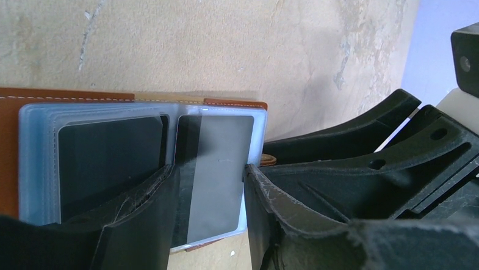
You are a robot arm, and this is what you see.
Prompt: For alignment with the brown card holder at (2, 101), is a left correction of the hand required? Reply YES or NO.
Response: YES

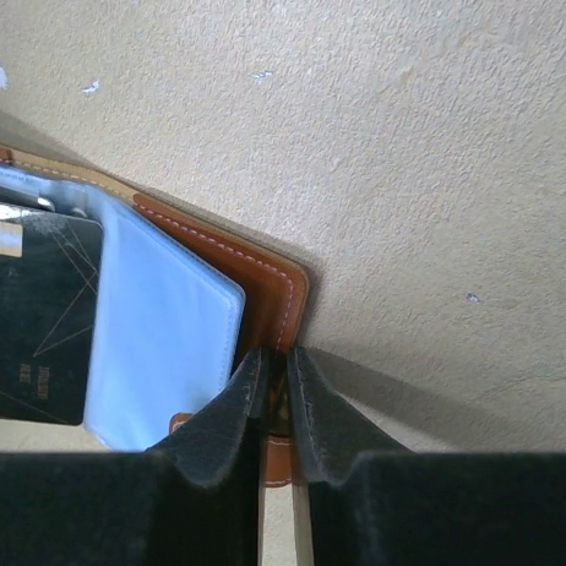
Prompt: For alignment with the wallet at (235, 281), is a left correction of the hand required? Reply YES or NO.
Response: YES

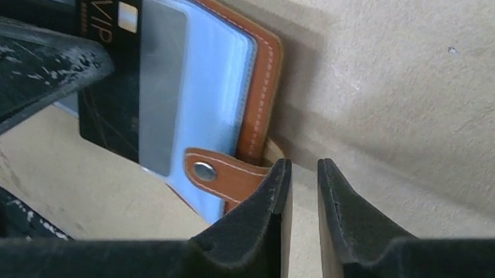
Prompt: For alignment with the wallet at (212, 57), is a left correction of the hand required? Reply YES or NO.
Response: YES

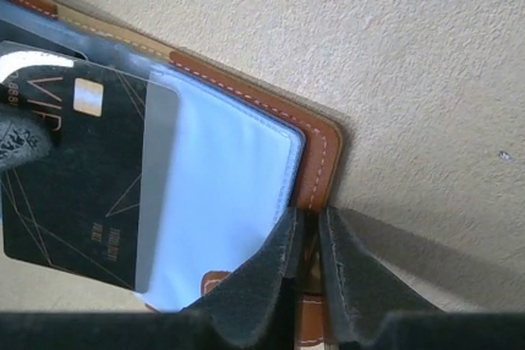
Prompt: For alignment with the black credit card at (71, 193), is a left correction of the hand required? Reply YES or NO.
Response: YES

